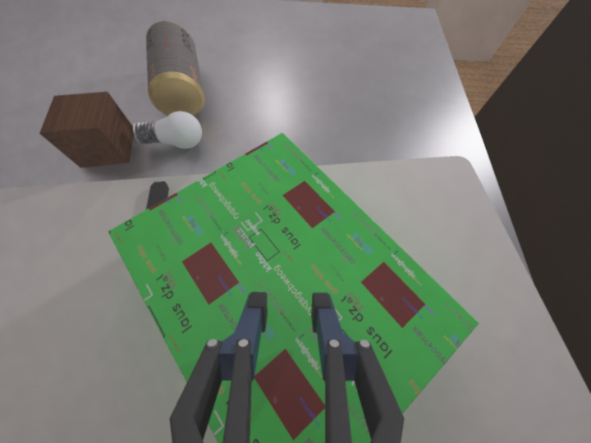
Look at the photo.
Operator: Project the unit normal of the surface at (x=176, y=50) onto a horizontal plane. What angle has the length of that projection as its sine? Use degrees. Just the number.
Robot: 24
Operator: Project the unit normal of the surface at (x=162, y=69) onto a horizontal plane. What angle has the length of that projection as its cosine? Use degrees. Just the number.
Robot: 82
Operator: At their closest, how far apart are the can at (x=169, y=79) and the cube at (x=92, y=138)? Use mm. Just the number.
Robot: 37
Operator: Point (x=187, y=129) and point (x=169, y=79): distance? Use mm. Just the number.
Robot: 63
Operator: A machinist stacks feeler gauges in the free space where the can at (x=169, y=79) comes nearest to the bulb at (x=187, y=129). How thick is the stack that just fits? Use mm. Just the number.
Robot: 21
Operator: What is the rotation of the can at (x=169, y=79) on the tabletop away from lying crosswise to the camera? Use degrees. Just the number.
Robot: 74
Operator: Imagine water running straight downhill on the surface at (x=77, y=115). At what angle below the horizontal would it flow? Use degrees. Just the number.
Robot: 0
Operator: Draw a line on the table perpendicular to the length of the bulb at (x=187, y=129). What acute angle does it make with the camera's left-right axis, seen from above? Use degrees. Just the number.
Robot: 81
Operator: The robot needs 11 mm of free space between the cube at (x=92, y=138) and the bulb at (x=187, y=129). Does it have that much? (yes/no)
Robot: Yes
